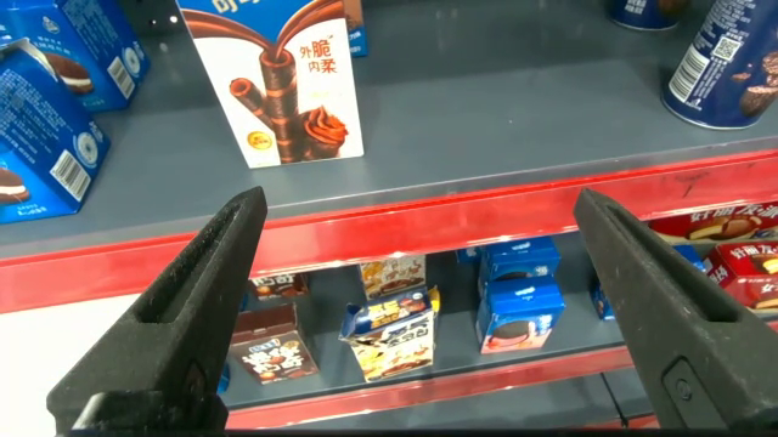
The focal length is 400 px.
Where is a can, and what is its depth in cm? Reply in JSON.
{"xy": [720, 91], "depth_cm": 23.1}
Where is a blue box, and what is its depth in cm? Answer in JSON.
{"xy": [55, 143], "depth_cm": 24.4}
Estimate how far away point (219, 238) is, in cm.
10.1
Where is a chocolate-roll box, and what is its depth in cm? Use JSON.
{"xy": [271, 43], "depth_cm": 20.8}
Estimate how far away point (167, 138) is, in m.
0.30
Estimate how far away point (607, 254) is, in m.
0.10
